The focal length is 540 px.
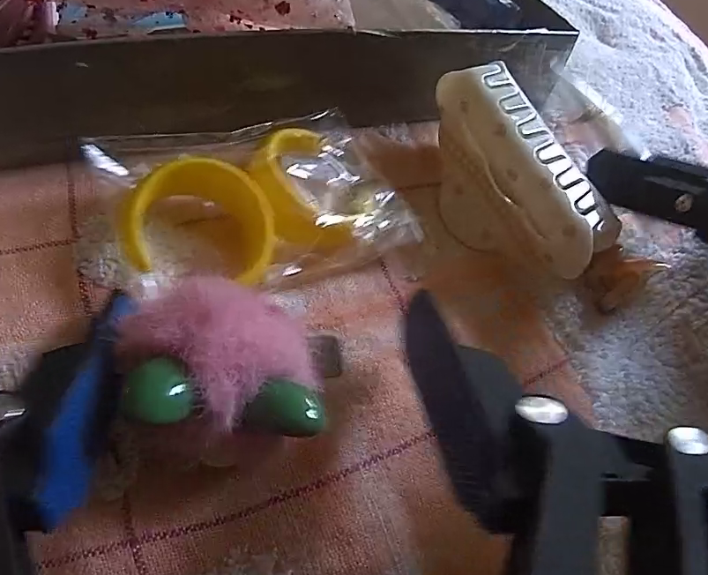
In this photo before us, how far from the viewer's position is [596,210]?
0.15 metres

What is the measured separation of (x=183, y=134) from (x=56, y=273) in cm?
5.6

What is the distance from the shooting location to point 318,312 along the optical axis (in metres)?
0.14

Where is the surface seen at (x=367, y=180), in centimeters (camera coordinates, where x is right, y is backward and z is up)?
(0.4, -16.2, 3.2)

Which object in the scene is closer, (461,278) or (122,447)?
(122,447)

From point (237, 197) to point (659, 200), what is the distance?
0.421 ft

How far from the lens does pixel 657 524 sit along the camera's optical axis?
6.7 cm

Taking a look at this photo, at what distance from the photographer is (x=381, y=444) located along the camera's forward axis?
0.399 ft

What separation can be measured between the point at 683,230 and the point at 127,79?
8.94 inches

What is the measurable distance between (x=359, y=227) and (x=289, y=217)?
0.072 ft

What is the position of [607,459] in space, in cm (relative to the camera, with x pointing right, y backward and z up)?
(4.1, -7.7, -2.9)

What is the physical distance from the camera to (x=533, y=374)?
0.15 meters

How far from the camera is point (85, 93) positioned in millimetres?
117

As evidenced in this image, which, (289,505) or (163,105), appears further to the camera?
(163,105)

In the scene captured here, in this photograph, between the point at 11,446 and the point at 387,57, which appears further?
the point at 387,57

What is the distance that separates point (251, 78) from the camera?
0.14 meters

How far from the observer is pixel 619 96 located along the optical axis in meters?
0.26

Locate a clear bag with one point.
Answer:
(215, 214)

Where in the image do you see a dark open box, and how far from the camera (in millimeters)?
[57, 90], 112 millimeters
